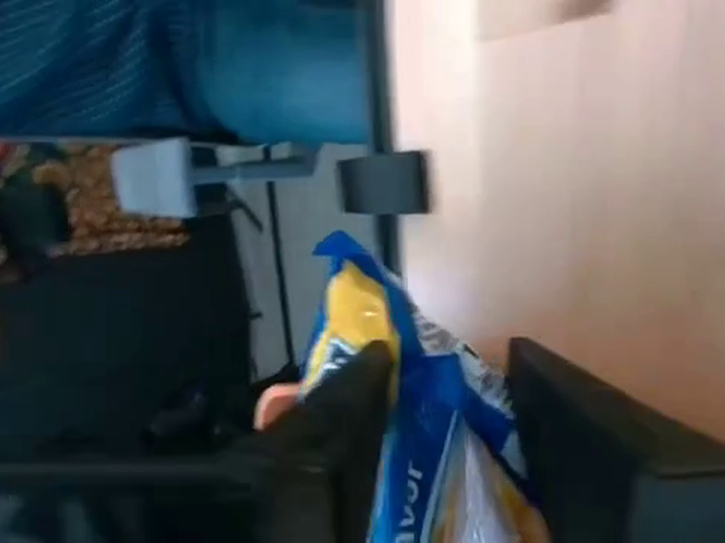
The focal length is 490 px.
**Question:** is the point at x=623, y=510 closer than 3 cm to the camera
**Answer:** nope

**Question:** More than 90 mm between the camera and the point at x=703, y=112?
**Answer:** yep

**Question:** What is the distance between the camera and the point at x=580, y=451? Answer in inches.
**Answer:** roughly 2.7 in

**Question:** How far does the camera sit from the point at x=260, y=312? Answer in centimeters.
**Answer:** roughly 204.0 cm

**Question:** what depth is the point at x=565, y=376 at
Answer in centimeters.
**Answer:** roughly 8.1 cm

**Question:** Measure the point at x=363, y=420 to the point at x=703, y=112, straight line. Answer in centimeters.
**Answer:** roughly 11.7 cm

